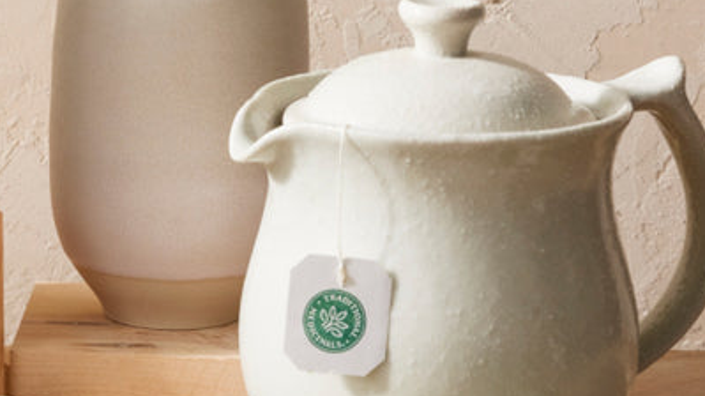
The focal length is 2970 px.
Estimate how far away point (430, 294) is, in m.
0.85
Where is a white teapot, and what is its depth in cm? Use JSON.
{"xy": [458, 267], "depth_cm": 84.9}
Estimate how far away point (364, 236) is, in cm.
85.8
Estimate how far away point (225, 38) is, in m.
0.98
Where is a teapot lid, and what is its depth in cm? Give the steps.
Location: (437, 83)
Edge pixels: (299, 98), (589, 112)
Apparent size = √((589 - 299)² + (112 - 98)²) = 290 px
Physical size ≈ 8.4 cm
Distance from the camera = focal length · physical size / apparent size = 2970 · 8.4 / 290 = 86.0 cm
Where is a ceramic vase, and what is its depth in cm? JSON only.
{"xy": [168, 101], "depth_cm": 98.3}
